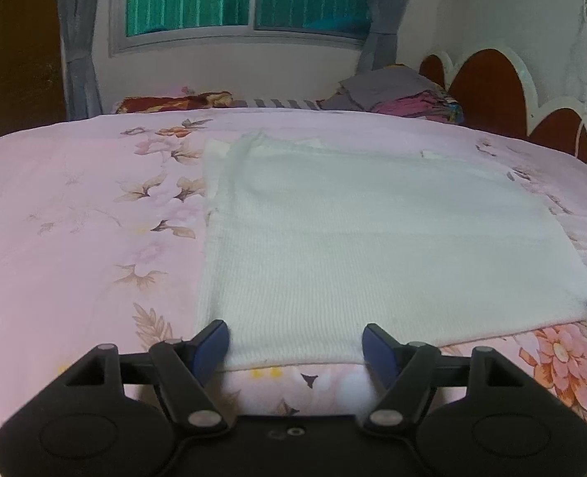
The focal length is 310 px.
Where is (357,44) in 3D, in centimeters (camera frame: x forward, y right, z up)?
(165.9, 40.6, 126.4)

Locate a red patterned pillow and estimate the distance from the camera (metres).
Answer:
[171, 100], 1.238 metres

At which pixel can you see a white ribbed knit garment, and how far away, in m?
(366, 241), 0.210 m

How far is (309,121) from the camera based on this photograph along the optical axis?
45.2 cm

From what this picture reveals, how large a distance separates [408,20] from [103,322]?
2224 mm

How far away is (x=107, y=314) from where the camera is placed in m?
0.14

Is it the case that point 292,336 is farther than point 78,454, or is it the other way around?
point 292,336

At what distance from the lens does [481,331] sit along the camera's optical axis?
0.491 feet

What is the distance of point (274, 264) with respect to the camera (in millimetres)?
184

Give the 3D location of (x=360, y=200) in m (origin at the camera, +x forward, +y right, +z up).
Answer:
(0.259, 0.058, 0.033)

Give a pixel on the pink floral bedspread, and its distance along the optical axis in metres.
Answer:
[76, 224], 0.198 metres

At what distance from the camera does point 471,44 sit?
1.24 m

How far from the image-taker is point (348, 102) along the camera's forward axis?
5.011 feet

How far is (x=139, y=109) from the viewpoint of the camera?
1.14 metres

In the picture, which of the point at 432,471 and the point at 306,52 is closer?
the point at 432,471

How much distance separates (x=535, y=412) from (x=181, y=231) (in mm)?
212

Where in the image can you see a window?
(242, 6)

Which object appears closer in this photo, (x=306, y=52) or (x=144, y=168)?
(x=144, y=168)

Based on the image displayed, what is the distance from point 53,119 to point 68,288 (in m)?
1.99

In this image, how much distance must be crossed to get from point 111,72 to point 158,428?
2014 millimetres

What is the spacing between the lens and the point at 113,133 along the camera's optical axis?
14.31 inches
